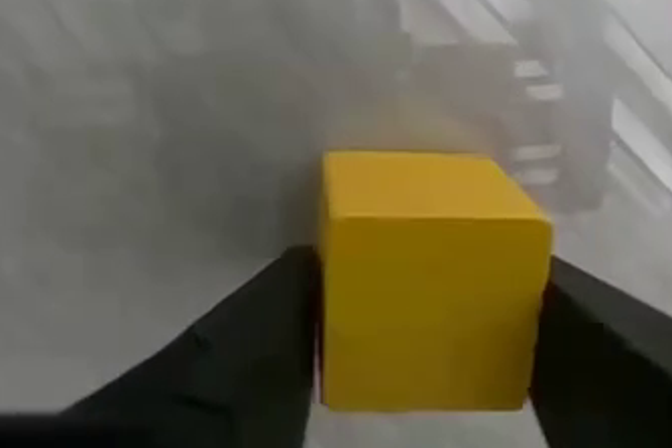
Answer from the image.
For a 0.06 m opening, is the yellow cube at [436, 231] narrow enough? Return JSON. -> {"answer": true}
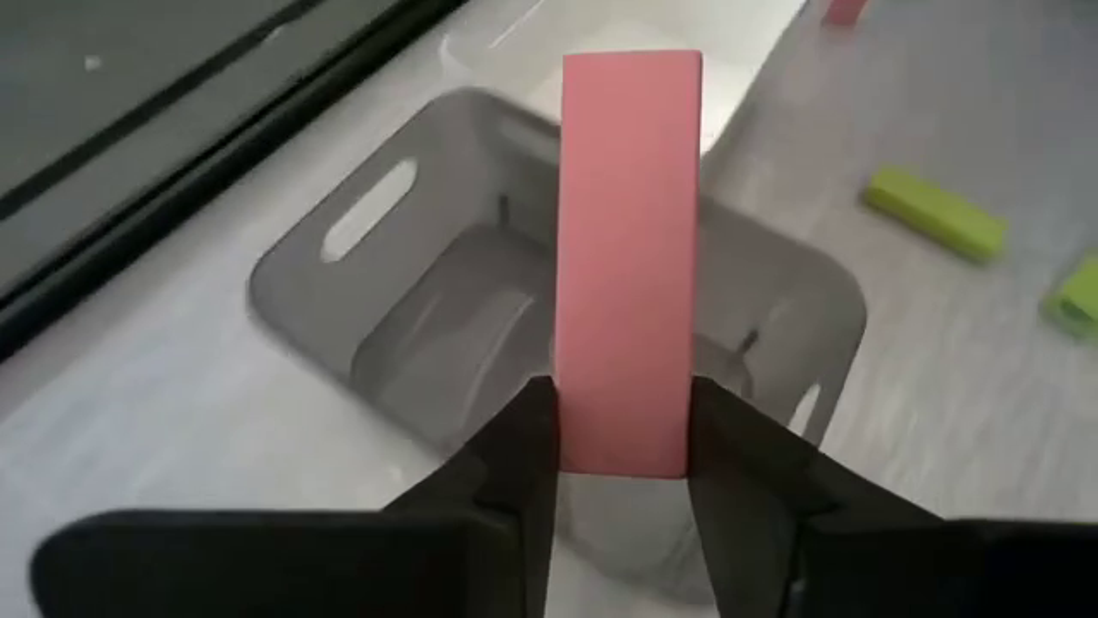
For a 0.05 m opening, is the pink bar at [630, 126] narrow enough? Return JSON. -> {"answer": true}
